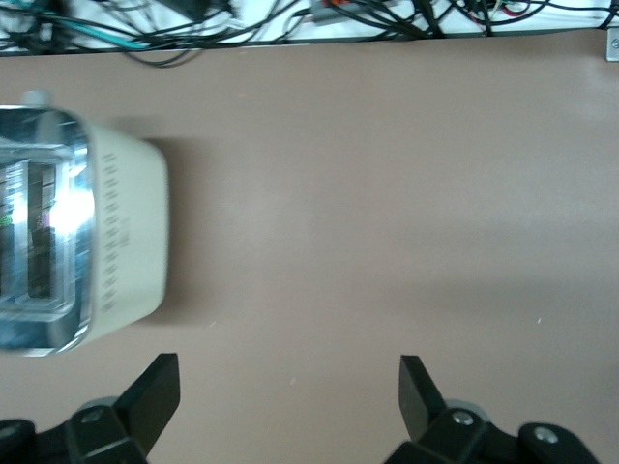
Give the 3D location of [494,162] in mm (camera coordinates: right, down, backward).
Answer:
(242, -98, -496)

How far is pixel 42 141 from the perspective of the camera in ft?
1.195

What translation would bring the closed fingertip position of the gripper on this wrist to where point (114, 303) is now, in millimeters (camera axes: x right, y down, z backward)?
(-205, 11, -242)

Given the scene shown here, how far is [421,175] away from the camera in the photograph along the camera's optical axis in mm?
505

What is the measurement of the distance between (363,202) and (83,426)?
44.3cm

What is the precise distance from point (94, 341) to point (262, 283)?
0.273 m

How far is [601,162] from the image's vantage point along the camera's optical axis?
0.484m

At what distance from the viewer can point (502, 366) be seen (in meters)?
0.502

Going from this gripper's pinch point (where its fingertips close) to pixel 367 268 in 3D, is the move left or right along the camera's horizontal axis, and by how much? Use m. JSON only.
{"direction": "right", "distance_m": 0.085}

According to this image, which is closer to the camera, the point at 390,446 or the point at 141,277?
the point at 141,277

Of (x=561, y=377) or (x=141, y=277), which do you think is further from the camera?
(x=561, y=377)

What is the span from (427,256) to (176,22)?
1.584 feet

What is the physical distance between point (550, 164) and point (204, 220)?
0.475 meters

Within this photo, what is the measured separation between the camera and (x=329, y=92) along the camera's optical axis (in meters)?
0.514

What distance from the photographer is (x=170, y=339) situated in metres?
0.544

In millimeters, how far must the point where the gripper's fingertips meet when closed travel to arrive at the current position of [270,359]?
386

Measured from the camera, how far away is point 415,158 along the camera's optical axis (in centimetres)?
50.6

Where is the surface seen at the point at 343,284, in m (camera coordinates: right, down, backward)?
(0.043, 0.067, -0.518)

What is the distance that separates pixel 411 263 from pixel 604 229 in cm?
25.2

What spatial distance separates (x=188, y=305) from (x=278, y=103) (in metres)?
0.314

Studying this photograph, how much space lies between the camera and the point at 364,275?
51.6cm

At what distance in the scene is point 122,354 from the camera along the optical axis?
1.810ft

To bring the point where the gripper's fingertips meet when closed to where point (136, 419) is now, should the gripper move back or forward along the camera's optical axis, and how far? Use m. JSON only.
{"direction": "back", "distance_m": 0.047}

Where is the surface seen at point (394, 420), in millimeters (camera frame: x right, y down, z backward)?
(113, 255, -517)

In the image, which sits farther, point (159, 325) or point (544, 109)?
point (159, 325)
